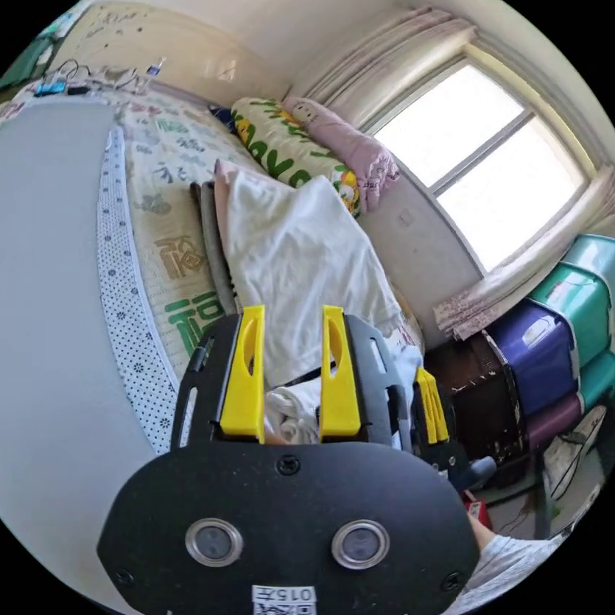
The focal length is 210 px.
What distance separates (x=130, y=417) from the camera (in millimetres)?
126

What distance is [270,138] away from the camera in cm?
78.7

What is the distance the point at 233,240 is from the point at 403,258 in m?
1.244

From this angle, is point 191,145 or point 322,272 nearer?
point 322,272

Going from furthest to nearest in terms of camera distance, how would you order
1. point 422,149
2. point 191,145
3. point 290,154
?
point 422,149 > point 290,154 > point 191,145

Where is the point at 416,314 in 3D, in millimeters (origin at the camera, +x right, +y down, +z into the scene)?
(724, 46, 1270)

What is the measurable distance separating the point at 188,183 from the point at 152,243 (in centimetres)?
22.9

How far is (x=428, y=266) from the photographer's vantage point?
1.179 m

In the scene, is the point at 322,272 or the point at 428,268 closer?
the point at 322,272

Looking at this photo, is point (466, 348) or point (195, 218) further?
point (466, 348)

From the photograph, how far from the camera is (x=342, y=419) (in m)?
0.064

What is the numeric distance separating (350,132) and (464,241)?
92.1 centimetres

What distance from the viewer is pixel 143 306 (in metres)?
0.196

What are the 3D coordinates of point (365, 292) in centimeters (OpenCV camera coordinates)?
(10.6, -2.8, 36.8)

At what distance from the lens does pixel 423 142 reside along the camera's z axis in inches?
44.23

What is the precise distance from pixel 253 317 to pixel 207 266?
244 millimetres

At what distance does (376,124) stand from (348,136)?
0.816m

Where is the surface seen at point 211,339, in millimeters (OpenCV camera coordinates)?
(-46, 15, 91)

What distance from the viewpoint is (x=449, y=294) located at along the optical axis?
3.719 feet

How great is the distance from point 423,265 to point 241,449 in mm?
1411

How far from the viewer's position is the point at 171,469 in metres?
0.039

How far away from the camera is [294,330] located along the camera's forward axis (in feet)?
0.882

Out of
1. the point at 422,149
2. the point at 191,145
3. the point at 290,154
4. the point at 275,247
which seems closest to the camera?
the point at 275,247
